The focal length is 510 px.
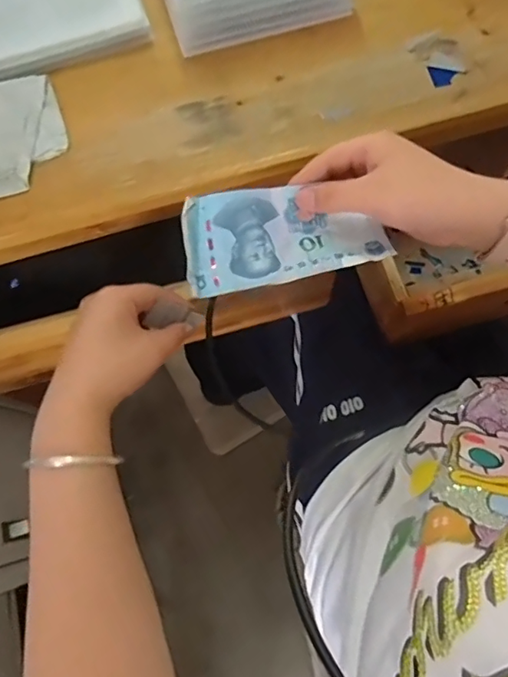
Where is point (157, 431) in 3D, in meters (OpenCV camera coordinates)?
(-0.191, 0.176, 1.085)

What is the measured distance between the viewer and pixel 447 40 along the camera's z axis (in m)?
0.401

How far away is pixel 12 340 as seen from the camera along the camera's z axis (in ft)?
1.394

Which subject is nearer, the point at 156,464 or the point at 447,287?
the point at 447,287

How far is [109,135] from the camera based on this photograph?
15.72 inches

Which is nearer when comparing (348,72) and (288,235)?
(288,235)

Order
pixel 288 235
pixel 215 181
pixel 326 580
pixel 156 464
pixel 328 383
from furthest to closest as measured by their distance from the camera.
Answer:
pixel 156 464, pixel 328 383, pixel 326 580, pixel 215 181, pixel 288 235

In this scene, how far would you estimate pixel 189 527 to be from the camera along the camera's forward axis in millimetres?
1055

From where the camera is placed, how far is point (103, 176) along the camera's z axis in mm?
396

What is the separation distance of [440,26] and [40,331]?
426 mm

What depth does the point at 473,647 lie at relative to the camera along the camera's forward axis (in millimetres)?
198

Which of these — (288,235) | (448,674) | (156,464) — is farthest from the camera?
(156,464)

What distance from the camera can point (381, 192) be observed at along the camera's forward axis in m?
0.307

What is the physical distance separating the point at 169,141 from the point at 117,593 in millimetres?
311

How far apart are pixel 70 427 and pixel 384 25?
1.351 ft

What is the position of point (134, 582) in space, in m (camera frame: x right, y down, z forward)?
(-0.071, 0.142, 0.340)

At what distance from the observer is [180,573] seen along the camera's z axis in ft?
3.399

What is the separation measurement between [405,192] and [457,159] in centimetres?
31.7

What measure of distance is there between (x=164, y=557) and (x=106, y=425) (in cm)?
78.1

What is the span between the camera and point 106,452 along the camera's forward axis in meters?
0.340

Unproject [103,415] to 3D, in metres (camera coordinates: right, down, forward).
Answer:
(-0.095, 0.046, 0.346)

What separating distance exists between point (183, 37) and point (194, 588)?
3.062 ft

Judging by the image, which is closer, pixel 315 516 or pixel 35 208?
pixel 35 208
